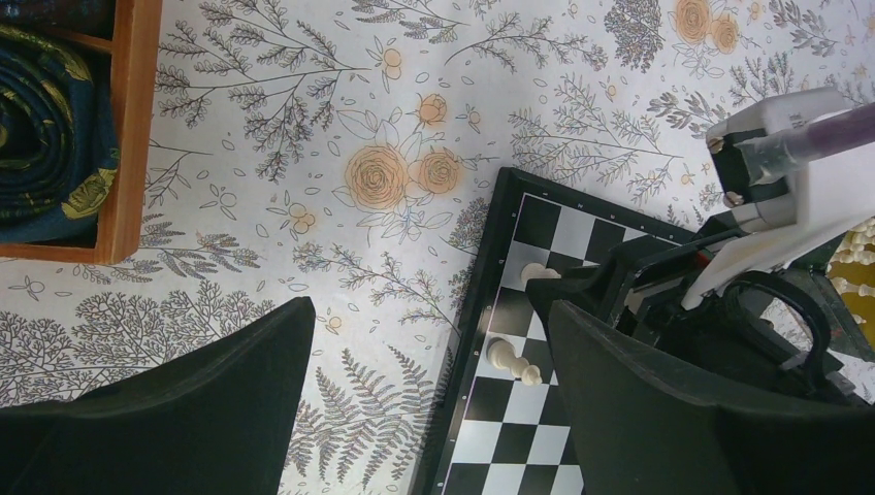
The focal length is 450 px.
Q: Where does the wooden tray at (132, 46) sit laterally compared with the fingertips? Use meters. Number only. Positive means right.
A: -0.121
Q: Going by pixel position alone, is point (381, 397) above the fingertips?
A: no
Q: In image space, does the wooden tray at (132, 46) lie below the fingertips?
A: no
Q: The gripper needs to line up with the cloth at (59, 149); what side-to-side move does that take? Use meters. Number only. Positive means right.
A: -0.154
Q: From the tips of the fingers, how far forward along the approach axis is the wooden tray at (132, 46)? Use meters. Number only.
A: 0.095
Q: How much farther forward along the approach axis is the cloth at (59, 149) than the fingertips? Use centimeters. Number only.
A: 6.6
